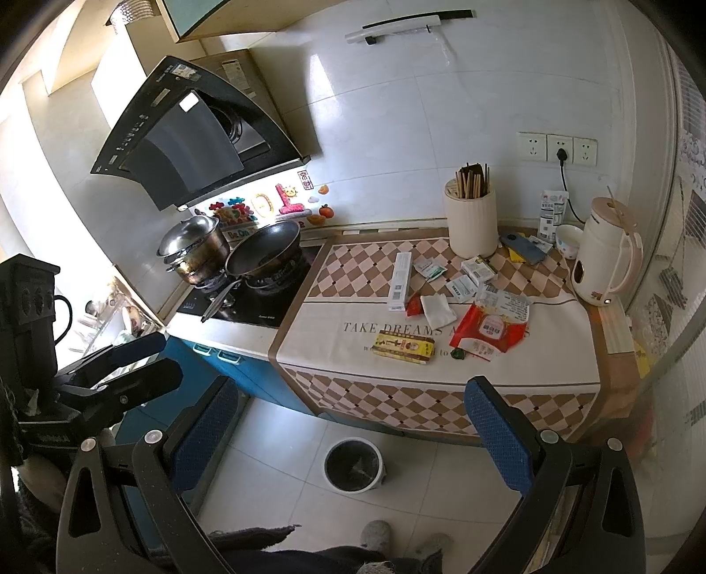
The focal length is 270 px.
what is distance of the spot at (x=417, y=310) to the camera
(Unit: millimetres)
Around 687 mm

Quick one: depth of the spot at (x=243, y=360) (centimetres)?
Around 93.7 cm

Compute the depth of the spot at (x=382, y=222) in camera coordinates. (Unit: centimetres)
Around 99.2 cm

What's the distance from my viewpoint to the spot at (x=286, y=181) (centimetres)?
Around 96.6 cm

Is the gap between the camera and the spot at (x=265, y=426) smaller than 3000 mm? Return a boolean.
True

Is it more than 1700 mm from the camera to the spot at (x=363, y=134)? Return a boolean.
False

